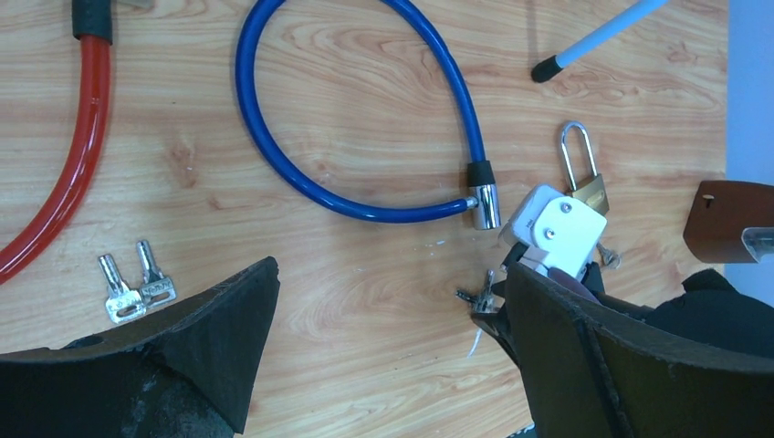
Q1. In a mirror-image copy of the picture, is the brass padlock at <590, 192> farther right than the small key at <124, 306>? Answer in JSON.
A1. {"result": "no"}

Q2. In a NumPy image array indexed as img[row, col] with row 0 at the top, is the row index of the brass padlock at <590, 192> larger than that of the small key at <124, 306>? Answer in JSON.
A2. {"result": "no"}

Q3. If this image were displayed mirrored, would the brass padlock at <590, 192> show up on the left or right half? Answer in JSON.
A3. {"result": "left"}

